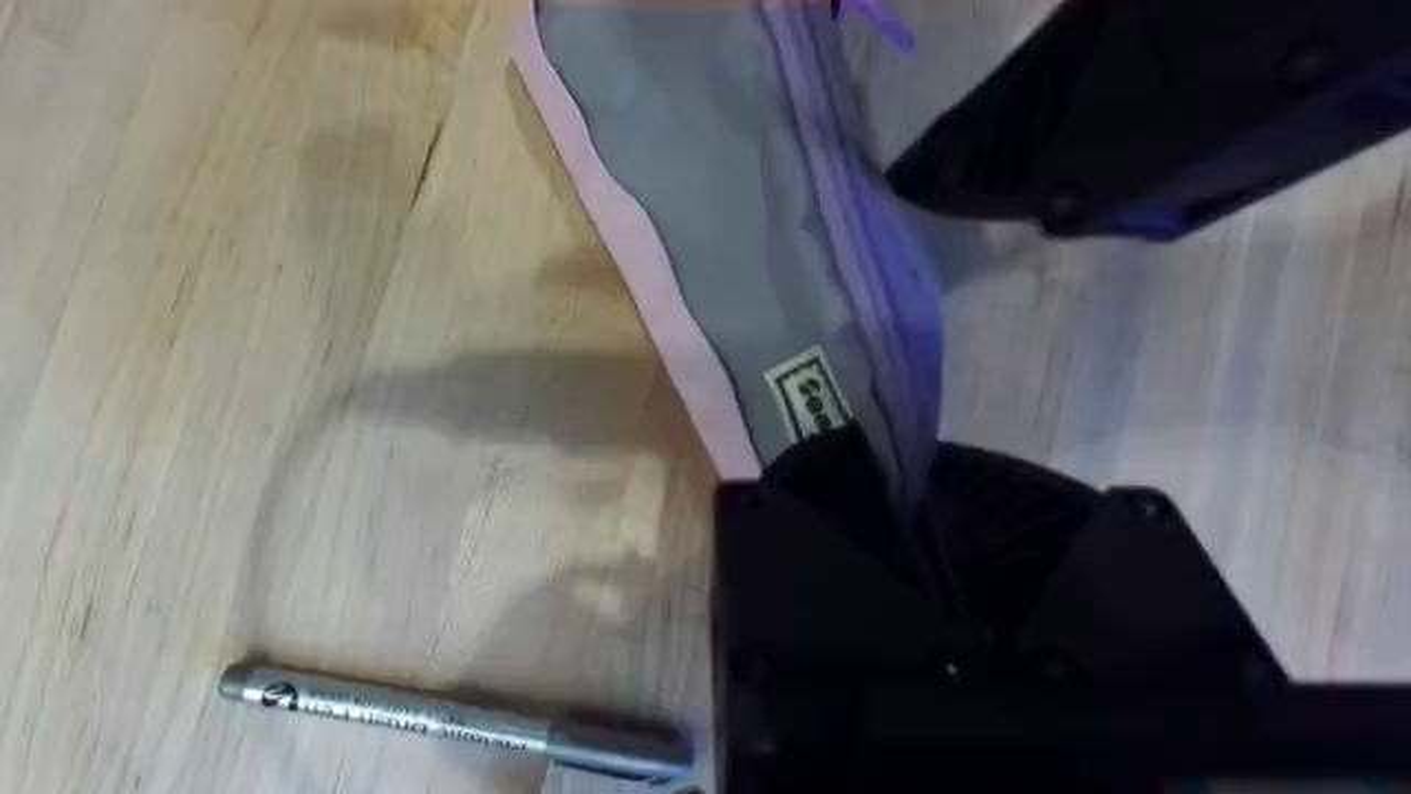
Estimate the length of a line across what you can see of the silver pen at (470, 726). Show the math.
True size ≈ 14.2 cm
Edge pixels: (218, 685), (691, 762)
Apparent size = √((691 − 218)² + (762 − 685)²) = 479 px
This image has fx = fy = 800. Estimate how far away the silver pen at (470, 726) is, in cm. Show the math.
Distance = focal length × true size ÷ apparent size = 800 × 14.2 ÷ 479 = 23.7 cm
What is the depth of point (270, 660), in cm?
24.5
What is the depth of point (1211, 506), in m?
0.277
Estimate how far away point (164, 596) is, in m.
0.245
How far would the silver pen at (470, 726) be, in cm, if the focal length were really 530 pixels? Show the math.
Distance = focal length × true size ÷ apparent size = 530 × 14.2 ÷ 479 = 15.7 cm
